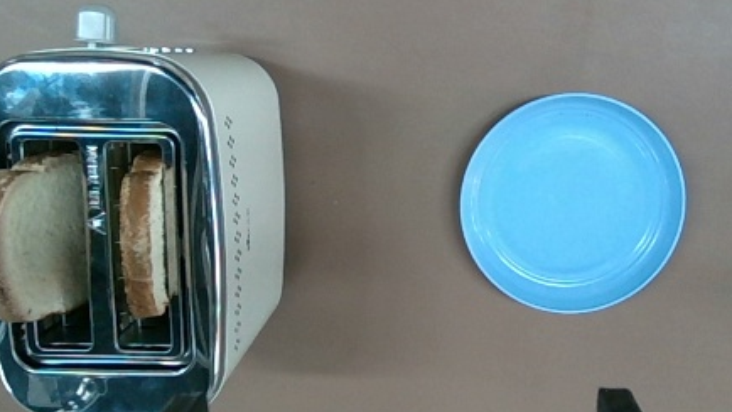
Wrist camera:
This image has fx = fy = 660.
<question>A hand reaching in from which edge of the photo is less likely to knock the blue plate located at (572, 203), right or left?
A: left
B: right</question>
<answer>A</answer>
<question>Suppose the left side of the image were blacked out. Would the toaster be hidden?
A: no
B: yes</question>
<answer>B</answer>
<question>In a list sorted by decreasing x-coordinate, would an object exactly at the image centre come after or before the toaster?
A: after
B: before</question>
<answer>B</answer>
